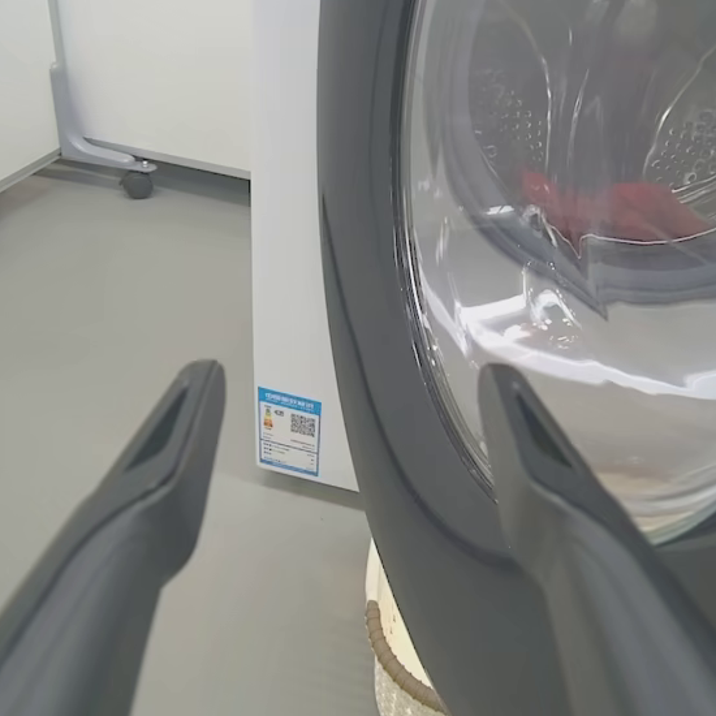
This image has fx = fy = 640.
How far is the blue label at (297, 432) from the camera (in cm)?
62.0
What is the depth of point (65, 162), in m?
1.189
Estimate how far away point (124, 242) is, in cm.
103.8
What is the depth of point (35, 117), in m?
1.097
